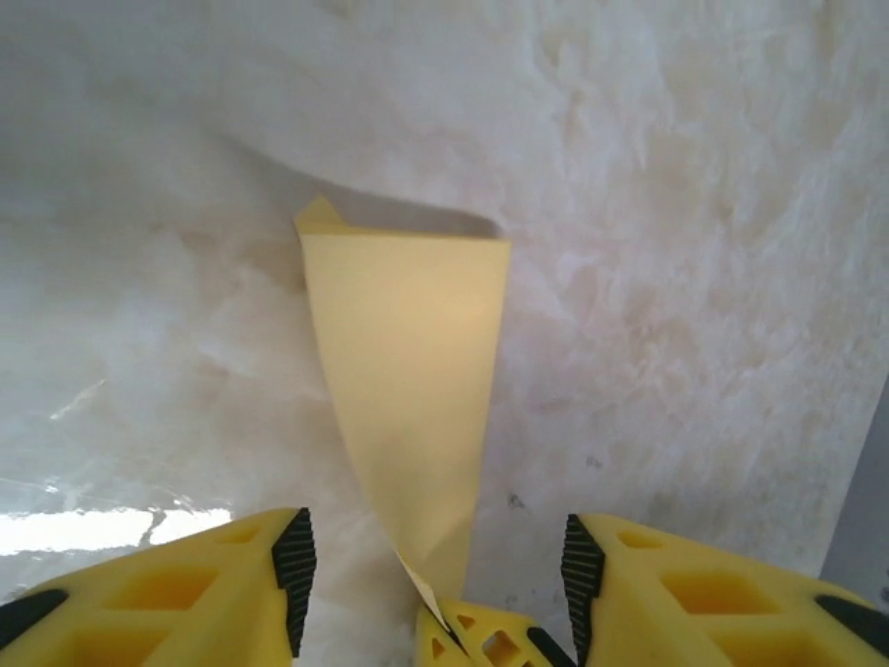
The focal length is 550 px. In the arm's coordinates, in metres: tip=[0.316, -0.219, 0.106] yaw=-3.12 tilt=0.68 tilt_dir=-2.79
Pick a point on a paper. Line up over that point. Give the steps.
Paper: pixel (410, 375)
Where the gripper would land: (255, 391)
Gap right in the image ≈ 0.053 m
Gap up in the image ≈ -0.004 m
Image right, in the arm's axes = (cos(yaw), sin(yaw)) = (cos(-3.12), sin(-3.12)) = (-1.000, -0.022)
Image up, in the arm's axes = (-sin(yaw), cos(yaw)) = (0.022, -1.000)
Move = gap right × image right + gap up × image up = 0.053 × (-1.000, -0.022) + (-0.004) × (0.022, -1.000) = (-0.053, 0.003) m
Goal = tip + move = (0.316, -0.219) + (-0.053, 0.003) = (0.263, -0.216) m
Length of the move = √((-0.053)² + 0.003²) = 0.053 m
Lined up before moving (within 0.02 m)? 0.053 ≥ 0.02, so no
